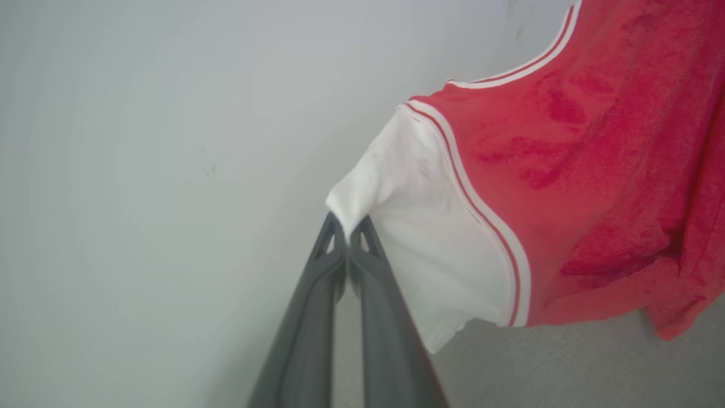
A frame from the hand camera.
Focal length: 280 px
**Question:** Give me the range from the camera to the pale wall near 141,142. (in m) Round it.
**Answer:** 0.36 m

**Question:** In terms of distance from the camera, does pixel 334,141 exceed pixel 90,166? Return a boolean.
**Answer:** true

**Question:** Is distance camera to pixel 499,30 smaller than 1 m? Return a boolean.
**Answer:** true

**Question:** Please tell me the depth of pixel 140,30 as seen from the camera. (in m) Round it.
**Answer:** 0.31 m

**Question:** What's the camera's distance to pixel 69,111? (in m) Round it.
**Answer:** 0.31 m

